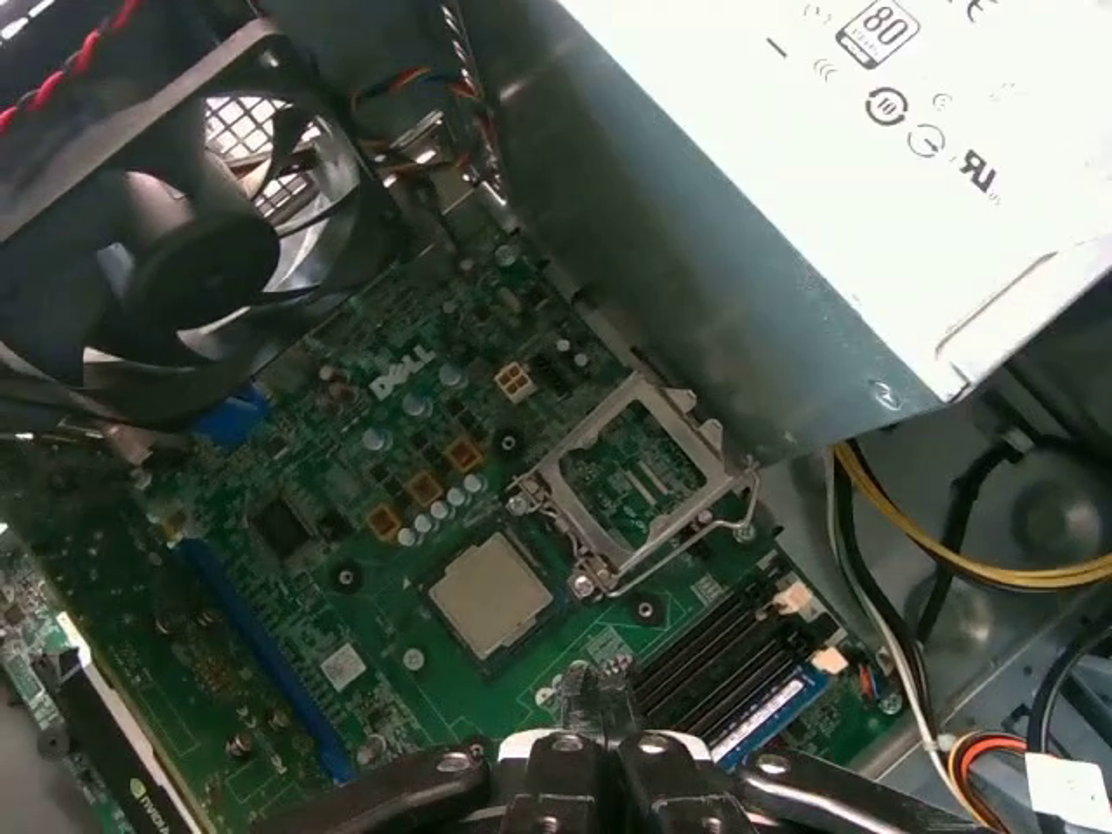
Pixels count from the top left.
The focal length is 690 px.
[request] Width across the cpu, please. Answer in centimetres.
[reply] 3.3 cm
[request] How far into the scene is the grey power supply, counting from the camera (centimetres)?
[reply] 10.8 cm
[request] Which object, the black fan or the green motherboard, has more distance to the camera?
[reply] the green motherboard
